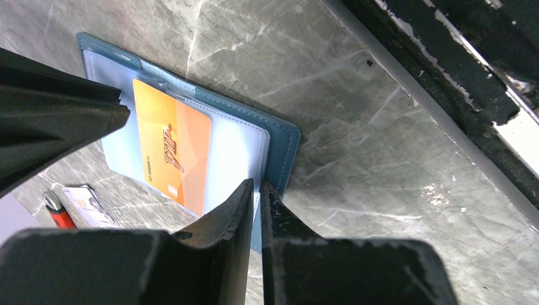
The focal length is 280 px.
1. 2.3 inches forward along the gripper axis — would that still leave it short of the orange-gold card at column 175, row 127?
Nope.
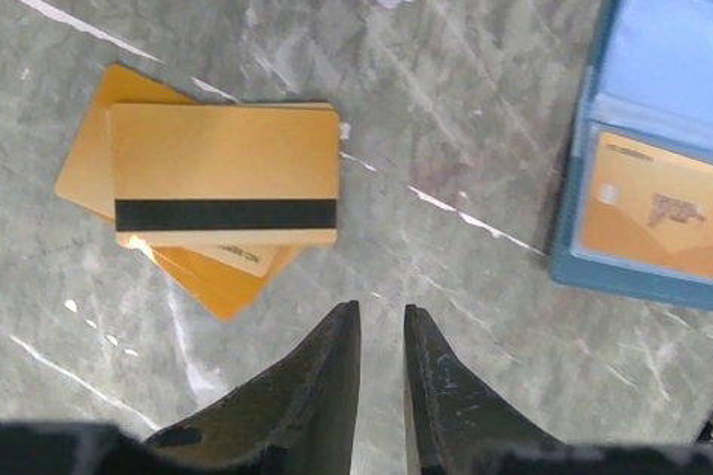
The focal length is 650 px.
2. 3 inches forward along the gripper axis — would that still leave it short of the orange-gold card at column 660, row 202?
Yep.
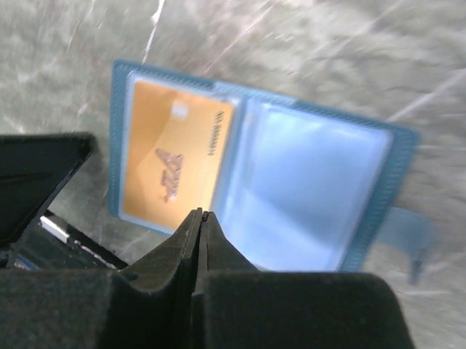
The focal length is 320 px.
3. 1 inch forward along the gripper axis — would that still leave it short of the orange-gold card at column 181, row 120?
Yep.
